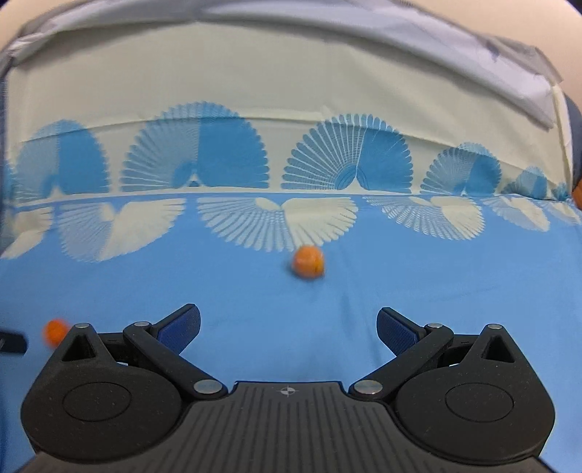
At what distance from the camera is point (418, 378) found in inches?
2.24

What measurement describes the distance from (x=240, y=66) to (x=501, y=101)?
639 mm

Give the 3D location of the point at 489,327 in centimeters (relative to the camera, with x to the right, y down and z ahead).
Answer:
(7.5, 3.1, 7.8)

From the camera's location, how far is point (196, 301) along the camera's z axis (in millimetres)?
298

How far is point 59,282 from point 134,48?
422mm

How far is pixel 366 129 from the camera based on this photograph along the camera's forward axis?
474 millimetres

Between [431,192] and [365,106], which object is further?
[431,192]

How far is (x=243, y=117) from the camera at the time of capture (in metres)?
0.438

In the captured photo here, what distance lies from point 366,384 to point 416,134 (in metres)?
0.560

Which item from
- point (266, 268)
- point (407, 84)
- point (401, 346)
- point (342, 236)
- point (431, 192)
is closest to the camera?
point (401, 346)

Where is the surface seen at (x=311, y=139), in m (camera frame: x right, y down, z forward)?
(0.040, -0.191, 0.471)

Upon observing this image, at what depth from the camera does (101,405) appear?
4.1 centimetres

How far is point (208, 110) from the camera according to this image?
16.58 inches

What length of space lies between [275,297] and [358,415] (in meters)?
0.263

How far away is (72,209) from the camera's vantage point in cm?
41.6

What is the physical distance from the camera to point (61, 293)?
28.3 cm

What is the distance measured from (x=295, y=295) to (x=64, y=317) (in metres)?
0.306

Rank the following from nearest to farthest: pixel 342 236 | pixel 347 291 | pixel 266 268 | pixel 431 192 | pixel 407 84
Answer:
pixel 347 291 < pixel 266 268 < pixel 342 236 < pixel 407 84 < pixel 431 192

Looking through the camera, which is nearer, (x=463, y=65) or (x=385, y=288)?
(x=385, y=288)

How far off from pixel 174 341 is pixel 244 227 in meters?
0.326

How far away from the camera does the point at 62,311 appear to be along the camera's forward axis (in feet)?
0.851

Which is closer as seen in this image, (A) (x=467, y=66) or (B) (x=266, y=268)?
(B) (x=266, y=268)

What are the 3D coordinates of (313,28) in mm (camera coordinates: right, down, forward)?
(44, -391, 379)
